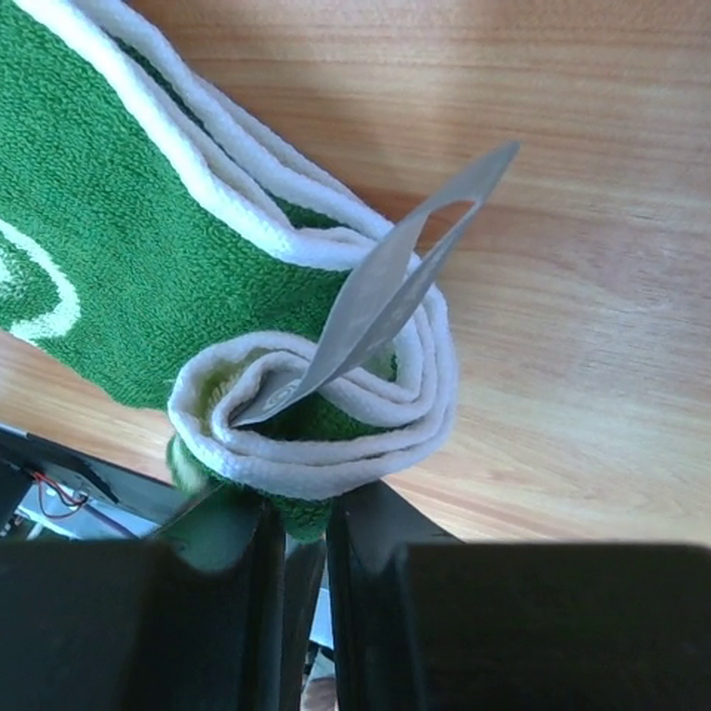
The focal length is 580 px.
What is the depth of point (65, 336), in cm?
17.0
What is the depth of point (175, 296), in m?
0.129
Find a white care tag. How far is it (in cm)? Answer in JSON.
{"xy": [375, 302], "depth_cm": 10.1}
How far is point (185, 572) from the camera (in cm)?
3.5
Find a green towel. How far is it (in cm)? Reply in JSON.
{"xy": [40, 156], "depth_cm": 11.5}
